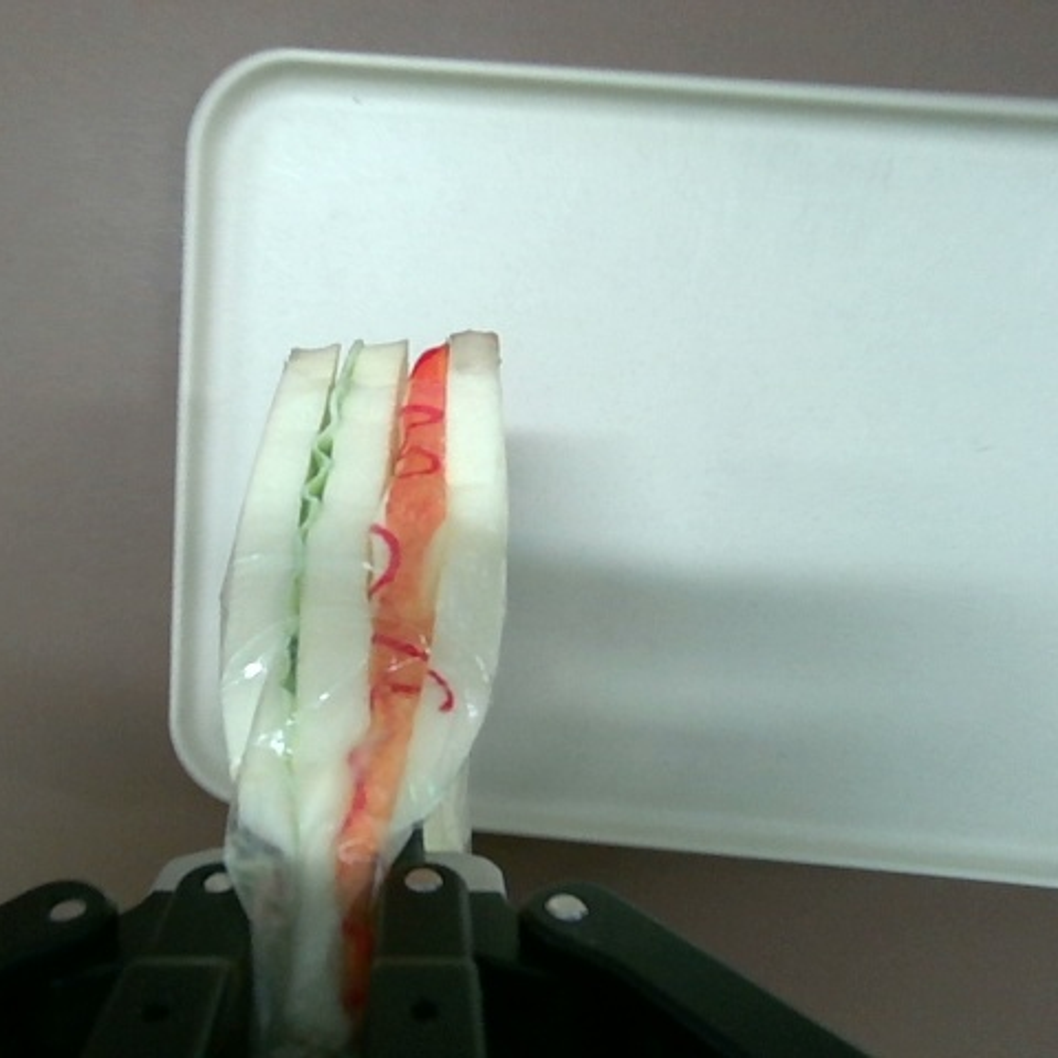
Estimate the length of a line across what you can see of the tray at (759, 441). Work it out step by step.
Physical size ≈ 27.3 cm
Opposite edges: (626, 844), (678, 80)
Size in pixels = √((678 - 626)² + (844 - 80)²) = 766 px
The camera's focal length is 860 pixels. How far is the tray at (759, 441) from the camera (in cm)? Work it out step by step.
Distance from the camera = focal length · physical size / size in pixels = 860 · 27.3 / 766 = 30.7 cm
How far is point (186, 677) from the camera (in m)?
0.321
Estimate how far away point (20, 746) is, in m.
0.339
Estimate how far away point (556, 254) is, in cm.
29.4
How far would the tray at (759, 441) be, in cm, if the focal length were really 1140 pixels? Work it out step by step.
Distance from the camera = focal length · physical size / size in pixels = 1140 · 27.3 / 766 = 40.6 cm
